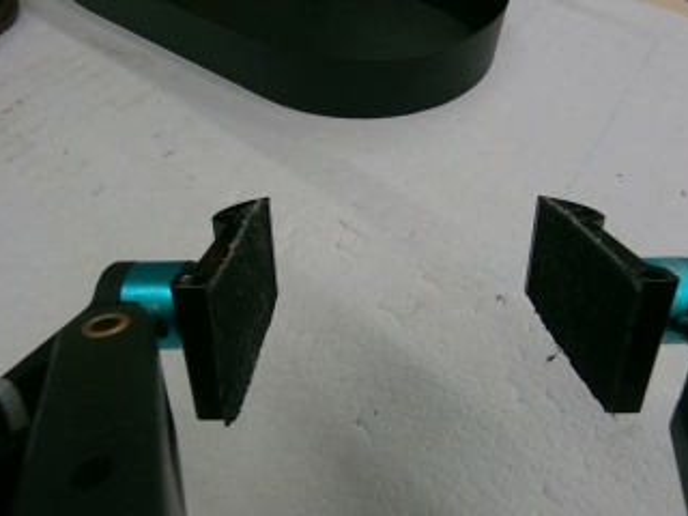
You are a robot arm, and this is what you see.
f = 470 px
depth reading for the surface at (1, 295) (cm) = 16.0
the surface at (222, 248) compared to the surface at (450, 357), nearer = surface at (222, 248)
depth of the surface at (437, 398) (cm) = 13.5
